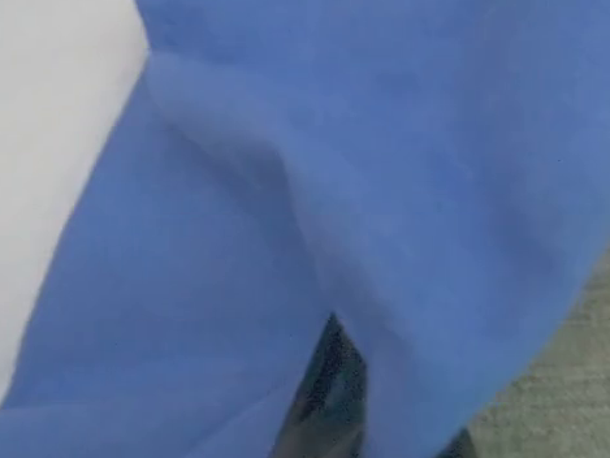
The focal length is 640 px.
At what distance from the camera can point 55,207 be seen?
0.359ft

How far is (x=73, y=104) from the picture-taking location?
11.3 centimetres

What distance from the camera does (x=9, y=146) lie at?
11.4cm

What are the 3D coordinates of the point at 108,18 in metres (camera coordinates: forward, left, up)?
(0.115, 0.034, 0.036)

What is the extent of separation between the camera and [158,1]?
0.10m

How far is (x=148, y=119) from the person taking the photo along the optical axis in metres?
0.11

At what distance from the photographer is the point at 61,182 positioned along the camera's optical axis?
0.11 m

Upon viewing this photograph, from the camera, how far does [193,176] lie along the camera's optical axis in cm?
10.9

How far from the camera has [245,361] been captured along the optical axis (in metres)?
0.10

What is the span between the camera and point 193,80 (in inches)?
4.19

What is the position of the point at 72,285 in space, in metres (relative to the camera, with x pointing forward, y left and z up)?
(0.105, 0.037, -0.009)
